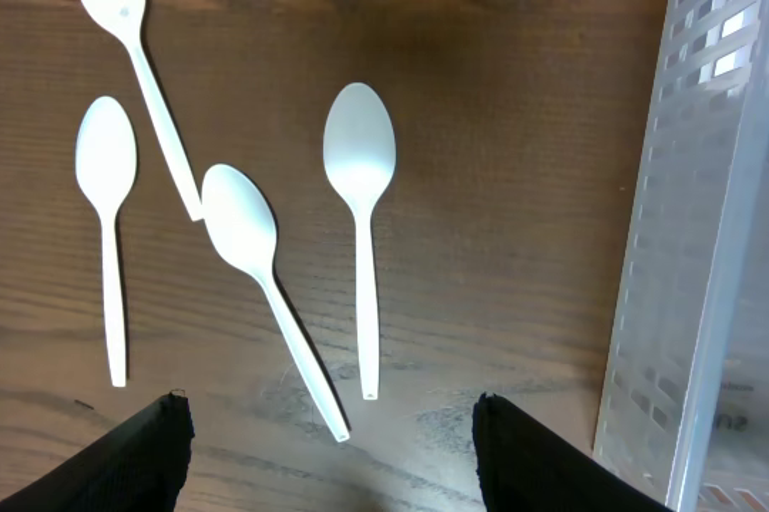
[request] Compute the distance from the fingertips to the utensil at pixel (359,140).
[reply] 17.4 cm
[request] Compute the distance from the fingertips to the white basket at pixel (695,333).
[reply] 13.7 cm
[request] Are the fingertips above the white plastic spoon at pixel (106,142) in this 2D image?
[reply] no
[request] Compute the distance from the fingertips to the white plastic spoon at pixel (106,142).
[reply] 22.9 cm
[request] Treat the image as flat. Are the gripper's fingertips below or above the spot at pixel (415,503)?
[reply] above
